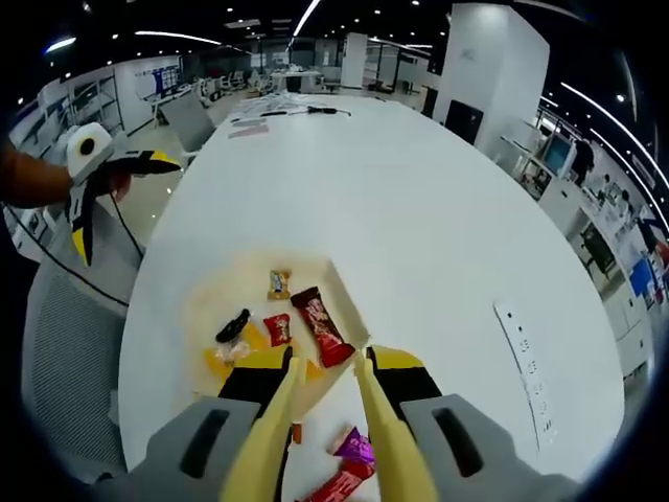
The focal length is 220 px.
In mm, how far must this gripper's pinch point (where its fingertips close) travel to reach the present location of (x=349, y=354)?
102

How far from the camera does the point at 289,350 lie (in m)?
0.10

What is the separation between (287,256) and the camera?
287 millimetres

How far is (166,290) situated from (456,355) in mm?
417

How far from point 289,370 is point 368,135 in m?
0.79

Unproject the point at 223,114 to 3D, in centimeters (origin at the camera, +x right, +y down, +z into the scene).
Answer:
(-224.7, -286.3, 352.5)

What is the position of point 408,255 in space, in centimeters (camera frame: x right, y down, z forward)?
(12.2, 0.5, 33.9)

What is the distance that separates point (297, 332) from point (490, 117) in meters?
2.84

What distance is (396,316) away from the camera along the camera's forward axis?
0.883ft

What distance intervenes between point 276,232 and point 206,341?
7.91 inches

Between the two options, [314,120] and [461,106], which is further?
[461,106]

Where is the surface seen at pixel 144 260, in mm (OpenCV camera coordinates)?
(-332, 15, 289)

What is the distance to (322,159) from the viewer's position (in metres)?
0.54

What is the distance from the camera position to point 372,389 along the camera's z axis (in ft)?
0.22

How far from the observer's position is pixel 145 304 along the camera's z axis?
0.782 ft

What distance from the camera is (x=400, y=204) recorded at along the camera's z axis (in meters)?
0.43

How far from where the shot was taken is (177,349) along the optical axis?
0.685 ft

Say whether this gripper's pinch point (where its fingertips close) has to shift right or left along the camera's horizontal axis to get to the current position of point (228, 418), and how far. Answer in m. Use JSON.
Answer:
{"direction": "left", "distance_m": 0.043}

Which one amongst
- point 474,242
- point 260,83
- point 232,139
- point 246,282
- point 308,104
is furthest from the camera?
point 260,83

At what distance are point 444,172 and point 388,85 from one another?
629.5 centimetres

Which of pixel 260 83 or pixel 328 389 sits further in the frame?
pixel 260 83

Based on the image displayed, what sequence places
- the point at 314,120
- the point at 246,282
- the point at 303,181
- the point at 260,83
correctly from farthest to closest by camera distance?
the point at 260,83 > the point at 314,120 > the point at 303,181 > the point at 246,282

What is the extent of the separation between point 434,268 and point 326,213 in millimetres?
207

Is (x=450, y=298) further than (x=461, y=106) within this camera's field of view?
No

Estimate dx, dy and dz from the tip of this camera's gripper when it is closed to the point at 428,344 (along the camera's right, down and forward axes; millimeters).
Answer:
(110, 60, 115)

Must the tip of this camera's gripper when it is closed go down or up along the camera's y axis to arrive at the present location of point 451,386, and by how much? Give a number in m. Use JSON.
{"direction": "down", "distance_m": 0.108}

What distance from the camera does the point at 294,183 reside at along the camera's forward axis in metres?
0.45
